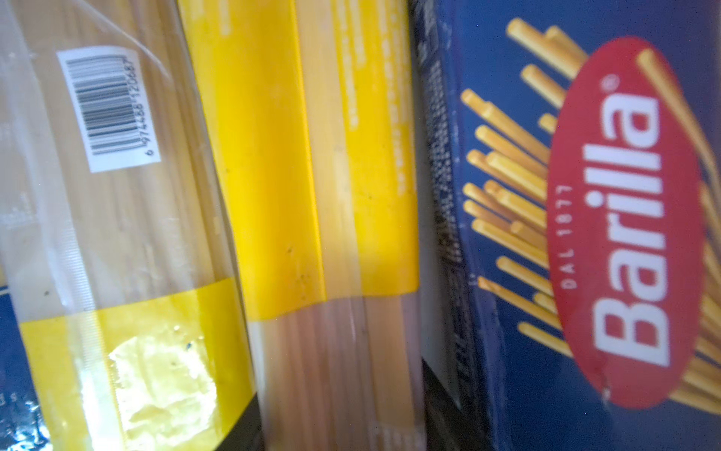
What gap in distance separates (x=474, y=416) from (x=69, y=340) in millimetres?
144

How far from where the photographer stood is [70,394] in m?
0.094

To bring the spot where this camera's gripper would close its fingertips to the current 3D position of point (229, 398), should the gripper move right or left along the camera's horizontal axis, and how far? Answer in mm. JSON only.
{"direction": "left", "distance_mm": 46}

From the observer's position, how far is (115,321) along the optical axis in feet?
0.303

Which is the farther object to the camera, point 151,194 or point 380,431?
point 151,194

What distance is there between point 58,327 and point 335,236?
11.1 cm

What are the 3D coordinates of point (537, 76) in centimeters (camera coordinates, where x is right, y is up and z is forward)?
(4.8, 3.5, 6.3)

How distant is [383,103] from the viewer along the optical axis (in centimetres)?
6.4

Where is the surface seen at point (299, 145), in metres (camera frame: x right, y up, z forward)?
(-0.012, 0.019, 0.065)

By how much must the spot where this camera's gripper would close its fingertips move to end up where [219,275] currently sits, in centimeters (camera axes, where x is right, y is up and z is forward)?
(-5.0, 3.1, 0.8)

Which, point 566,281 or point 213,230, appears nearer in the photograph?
point 566,281

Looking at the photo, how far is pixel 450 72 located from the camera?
0.070 metres

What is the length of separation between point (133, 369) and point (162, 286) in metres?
0.031

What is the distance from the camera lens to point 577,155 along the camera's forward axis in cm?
6.2

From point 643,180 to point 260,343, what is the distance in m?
0.100

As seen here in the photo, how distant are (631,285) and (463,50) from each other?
7.0 cm

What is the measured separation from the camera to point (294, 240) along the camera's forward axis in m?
0.065

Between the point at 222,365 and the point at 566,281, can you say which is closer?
the point at 566,281

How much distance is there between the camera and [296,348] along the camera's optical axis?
65 mm

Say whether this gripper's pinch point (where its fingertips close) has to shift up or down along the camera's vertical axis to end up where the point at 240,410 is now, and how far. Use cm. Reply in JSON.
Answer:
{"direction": "down", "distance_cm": 2.1}

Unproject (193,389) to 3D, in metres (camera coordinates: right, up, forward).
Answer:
(-0.058, -0.059, 0.096)

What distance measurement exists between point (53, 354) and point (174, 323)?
0.045 m

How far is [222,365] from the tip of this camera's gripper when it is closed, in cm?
4.8

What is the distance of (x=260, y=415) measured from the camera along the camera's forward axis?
0.066 m

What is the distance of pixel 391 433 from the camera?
67 millimetres
